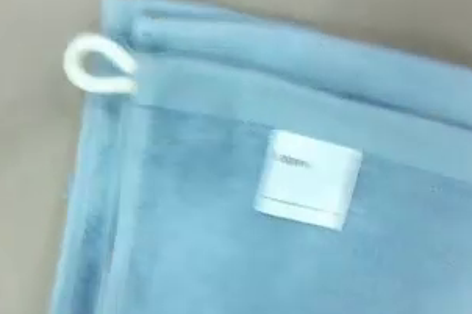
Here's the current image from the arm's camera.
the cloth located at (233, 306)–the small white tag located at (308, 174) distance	61 mm
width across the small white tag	33 mm
